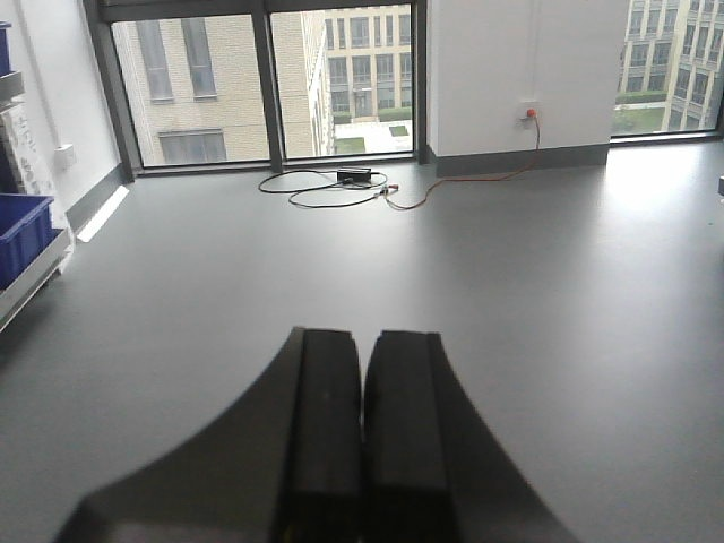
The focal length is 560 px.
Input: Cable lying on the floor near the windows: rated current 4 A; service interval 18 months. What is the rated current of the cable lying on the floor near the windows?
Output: The rated current of the cable is 4 A.
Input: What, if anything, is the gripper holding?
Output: The gripper is not holding anything.
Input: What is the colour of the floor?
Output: The floor is grey.
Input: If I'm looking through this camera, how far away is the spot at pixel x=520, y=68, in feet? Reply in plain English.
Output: I'd say 8.9 feet.
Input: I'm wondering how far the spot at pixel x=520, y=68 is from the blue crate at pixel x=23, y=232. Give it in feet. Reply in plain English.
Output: That's roughly 7.3 feet.
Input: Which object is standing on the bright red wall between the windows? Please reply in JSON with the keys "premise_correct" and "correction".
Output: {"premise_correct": false, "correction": "The wall between the windows is white, not bright red."}
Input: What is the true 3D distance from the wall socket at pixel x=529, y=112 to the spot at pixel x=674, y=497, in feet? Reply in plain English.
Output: Around 6.7 feet, point to point.
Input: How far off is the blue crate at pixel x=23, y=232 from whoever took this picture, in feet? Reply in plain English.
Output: 5.4 feet, roughly.
